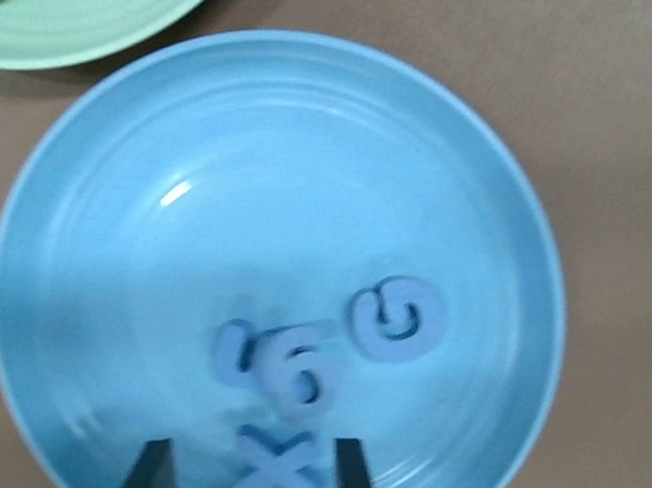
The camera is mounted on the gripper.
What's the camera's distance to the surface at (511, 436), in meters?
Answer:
0.208
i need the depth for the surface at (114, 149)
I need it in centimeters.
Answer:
21.2
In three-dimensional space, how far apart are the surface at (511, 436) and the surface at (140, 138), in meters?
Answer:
0.172
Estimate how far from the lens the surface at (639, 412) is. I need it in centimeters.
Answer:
23.2
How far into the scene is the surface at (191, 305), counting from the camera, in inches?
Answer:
9.0
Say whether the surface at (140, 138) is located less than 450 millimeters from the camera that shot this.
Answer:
yes
